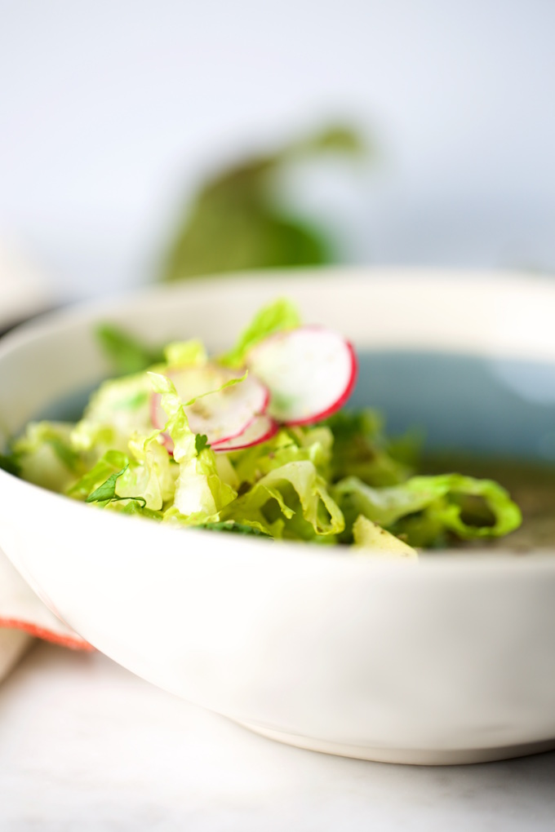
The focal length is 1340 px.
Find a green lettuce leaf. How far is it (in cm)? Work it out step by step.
Position in the image: (432, 506)
Opposite edges: (335, 498), (520, 513)
Apparent size = √((520 − 335)² + (513 − 498)²) = 186 px
True size ≈ 4.5 cm
Depth = focal length × true size / apparent size = 1340 × 4.5 / 186 = 32.4 cm
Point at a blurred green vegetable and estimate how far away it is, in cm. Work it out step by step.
Position in the image: (253, 214)
Opposite edges: (163, 280), (359, 139)
Apparent size = √((359 − 163)² + (280 − 139)²) = 241 px
True size ≈ 10.0 cm
Depth = focal length × true size / apparent size = 1340 × 10.0 / 241 = 55.6 cm
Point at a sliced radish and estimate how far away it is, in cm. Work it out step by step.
Position in the image: (215, 404)
Opposite edges: (153, 400), (267, 402)
Apparent size = √((267 − 153)² + (402 − 400)²) = 114 px
True size ≈ 2.6 cm
Depth = focal length × true size / apparent size = 1340 × 2.6 / 114 = 30.6 cm
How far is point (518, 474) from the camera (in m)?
0.380
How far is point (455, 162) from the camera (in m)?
0.662
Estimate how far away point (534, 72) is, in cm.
62.0
